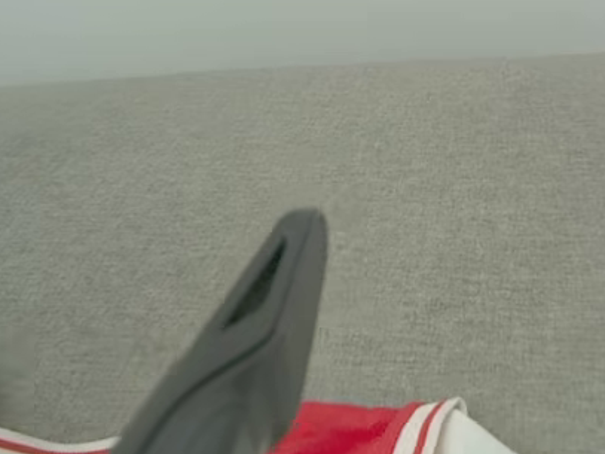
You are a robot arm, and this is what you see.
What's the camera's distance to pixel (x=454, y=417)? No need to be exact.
25 cm.
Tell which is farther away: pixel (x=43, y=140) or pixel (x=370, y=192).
Pixel (x=43, y=140).
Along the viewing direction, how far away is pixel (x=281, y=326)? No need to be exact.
9 cm.
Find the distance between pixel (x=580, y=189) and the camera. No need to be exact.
32 cm.
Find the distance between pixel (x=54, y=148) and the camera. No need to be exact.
48 cm.
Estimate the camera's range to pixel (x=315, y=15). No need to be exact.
65 cm.
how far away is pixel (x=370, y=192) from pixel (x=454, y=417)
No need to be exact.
14 cm.
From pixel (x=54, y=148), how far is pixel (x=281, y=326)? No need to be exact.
42 cm.
